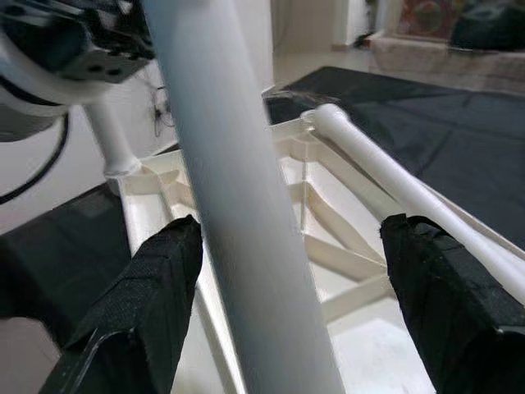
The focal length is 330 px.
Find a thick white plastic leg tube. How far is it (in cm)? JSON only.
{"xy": [281, 340], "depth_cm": 10.0}
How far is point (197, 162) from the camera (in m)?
0.102
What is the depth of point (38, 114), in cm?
19.9
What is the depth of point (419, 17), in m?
0.958
